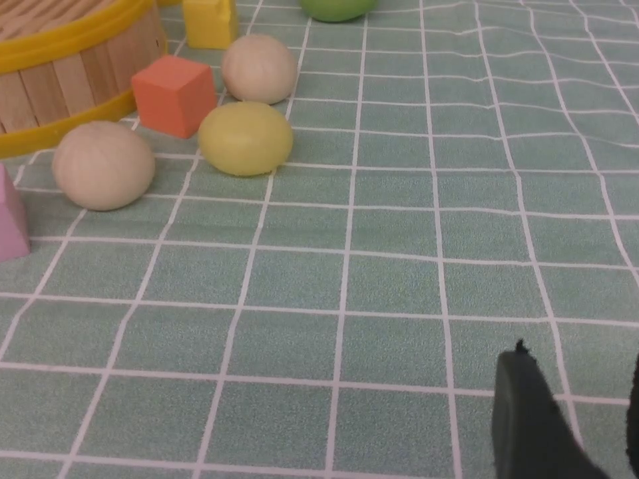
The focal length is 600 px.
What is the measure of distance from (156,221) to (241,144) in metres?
0.064

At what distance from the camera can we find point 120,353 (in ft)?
0.873

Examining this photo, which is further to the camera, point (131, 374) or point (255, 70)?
point (255, 70)

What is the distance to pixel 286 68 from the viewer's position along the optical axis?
16.63 inches

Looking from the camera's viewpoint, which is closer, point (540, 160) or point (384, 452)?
point (384, 452)

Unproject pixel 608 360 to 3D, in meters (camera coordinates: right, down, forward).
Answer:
(0.116, 0.049, 0.238)

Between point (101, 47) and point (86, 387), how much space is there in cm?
22.9

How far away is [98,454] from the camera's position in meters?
0.231

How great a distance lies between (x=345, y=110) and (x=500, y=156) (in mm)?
118

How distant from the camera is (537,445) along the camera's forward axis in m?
0.082

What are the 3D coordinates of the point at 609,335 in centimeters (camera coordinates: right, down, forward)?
(12.0, 4.0, 24.6)

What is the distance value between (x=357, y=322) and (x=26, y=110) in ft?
0.801

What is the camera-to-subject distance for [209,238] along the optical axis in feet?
1.063

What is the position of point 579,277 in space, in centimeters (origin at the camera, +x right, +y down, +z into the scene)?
(11.9, 1.8, 27.2)

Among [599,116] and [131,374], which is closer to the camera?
[131,374]

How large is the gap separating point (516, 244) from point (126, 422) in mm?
192

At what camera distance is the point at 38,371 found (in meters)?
0.260

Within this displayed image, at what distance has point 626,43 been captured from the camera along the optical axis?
18.43 inches

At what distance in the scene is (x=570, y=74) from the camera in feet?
1.412

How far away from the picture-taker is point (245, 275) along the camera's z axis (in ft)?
0.987

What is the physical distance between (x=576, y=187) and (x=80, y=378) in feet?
0.862
